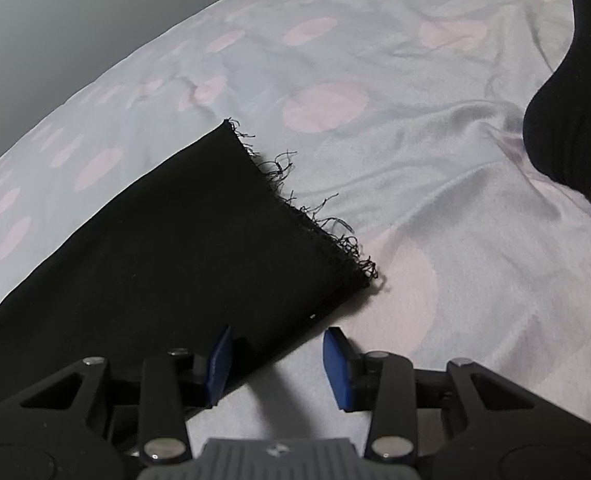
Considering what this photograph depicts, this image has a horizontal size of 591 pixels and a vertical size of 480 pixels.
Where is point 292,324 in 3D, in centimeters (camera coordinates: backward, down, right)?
(-17.1, 3.8, -0.1)

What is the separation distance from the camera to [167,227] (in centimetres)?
23.9

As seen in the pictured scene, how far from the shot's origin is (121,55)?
56.76 inches

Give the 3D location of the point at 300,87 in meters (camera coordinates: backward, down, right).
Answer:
(-0.325, -0.135, 0.005)

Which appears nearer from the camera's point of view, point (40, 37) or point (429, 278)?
point (429, 278)

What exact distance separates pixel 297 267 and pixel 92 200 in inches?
10.22

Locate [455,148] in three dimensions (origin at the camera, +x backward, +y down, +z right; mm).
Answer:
(-211, -54, 95)

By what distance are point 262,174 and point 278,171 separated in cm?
1.6

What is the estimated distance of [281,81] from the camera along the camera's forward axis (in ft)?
1.140

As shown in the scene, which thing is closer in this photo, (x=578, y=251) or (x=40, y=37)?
(x=578, y=251)

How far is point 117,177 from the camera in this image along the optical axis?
1.155ft

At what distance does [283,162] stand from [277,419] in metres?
0.169

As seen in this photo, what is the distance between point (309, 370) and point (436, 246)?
82mm

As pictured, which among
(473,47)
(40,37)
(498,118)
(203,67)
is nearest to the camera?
(498,118)

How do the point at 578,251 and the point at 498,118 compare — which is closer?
the point at 578,251

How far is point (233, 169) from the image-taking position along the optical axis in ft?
0.814

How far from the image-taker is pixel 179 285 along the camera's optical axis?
211mm

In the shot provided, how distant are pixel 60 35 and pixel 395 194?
174.5cm

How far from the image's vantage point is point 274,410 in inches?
6.02

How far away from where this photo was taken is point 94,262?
9.53 inches

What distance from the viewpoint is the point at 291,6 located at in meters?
0.537

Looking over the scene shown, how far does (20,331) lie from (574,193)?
1.223ft

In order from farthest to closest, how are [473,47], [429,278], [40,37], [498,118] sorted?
1. [40,37]
2. [473,47]
3. [498,118]
4. [429,278]
